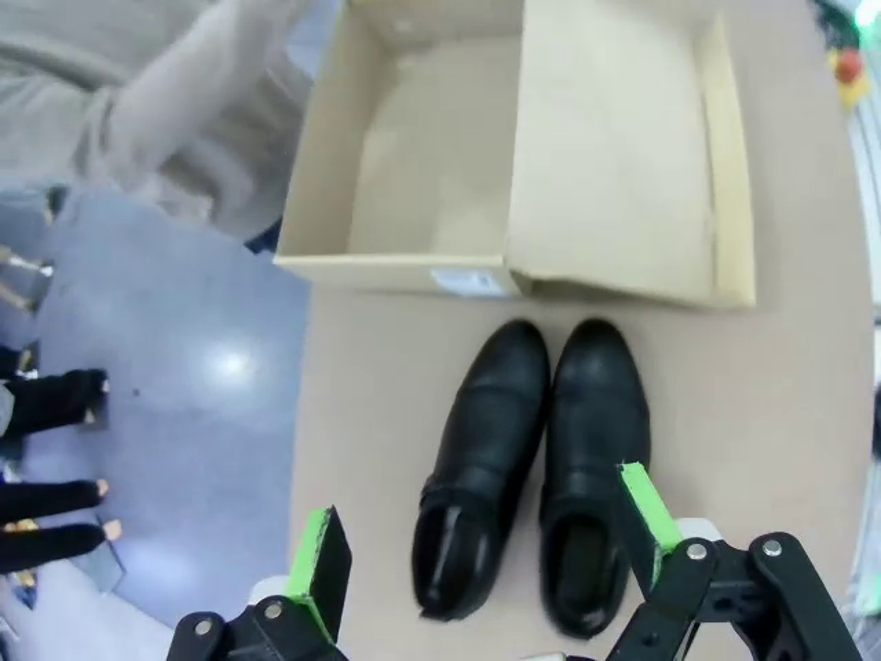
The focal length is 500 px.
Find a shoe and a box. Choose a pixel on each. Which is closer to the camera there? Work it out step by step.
Shoe: pixel (493, 427), depth ≈ 40.9 cm
Box: pixel (497, 148), depth ≈ 49.8 cm
Comparison: 40.9 < 49.8
Closer to the camera: shoe
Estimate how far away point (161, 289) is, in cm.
181.2
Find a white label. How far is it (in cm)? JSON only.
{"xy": [460, 281], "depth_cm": 41.9}
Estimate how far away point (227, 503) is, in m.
1.592
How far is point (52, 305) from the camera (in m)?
2.137
